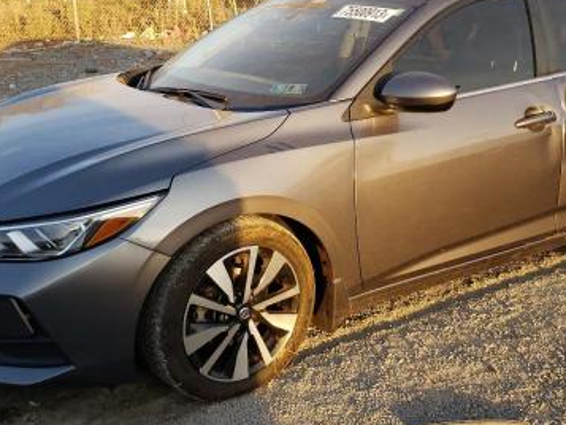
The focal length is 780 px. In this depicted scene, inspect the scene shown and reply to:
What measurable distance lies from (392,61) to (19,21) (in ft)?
41.8

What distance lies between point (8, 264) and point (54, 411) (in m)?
0.73

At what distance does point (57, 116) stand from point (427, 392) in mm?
1978

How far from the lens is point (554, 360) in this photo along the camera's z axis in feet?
10.8

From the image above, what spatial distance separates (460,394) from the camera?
3.06 m

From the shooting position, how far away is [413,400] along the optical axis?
9.94 feet

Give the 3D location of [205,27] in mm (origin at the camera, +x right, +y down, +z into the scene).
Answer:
(-1560, -3726, 15623)

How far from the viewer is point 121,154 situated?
9.47ft

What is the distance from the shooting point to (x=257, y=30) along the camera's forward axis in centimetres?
405

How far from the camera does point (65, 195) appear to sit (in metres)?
2.72

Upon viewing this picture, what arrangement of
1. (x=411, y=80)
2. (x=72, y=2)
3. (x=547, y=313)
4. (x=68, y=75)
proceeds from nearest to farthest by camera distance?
(x=411, y=80) < (x=547, y=313) < (x=68, y=75) < (x=72, y=2)

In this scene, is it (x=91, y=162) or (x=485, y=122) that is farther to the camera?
(x=485, y=122)

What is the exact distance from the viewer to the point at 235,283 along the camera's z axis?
2.94 m

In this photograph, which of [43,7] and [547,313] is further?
[43,7]

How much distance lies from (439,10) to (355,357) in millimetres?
1609

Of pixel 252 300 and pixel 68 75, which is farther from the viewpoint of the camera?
pixel 68 75

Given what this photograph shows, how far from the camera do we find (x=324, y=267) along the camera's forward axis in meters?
3.19

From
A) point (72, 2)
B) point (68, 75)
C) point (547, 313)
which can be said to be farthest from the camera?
point (72, 2)

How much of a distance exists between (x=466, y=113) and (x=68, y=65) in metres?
9.40

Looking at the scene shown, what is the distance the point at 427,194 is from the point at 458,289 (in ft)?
3.08

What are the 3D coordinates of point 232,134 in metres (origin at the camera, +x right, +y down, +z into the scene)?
(-0.20, -0.31, 3.02)

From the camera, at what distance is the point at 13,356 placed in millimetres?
2723

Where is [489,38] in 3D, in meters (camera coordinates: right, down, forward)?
(0.99, -0.83, 3.64)
